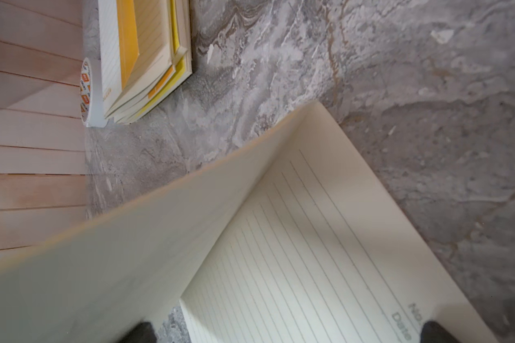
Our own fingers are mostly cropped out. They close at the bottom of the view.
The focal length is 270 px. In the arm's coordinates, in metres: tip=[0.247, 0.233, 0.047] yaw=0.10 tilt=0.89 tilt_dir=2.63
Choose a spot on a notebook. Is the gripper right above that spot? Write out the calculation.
Notebook: pixel (308, 281)
Going straight down, the gripper lands at: (350, 307)
Offset right in the picture: about -0.025 m
Offset up in the picture: about 0.004 m
Picture right, in the arm's axes = (cos(yaw), sin(yaw)) = (cos(0.10), sin(0.10)) = (0.995, 0.100)
Picture up, in the arm's axes = (-sin(yaw), cos(yaw)) = (-0.100, 0.995)
Move = offset right * picture right + offset up * picture up = -0.025 * (0.995, 0.100) + 0.004 * (-0.100, 0.995) = (-0.025, 0.001) m
Target = tip + move = (0.247, 0.233) + (-0.025, 0.001) = (0.222, 0.234) m
Distance to move = sqrt((-0.025)^2 + 0.001^2) = 0.025 m
Lined up (within 0.02 m)? 0.025 >= 0.02, so no
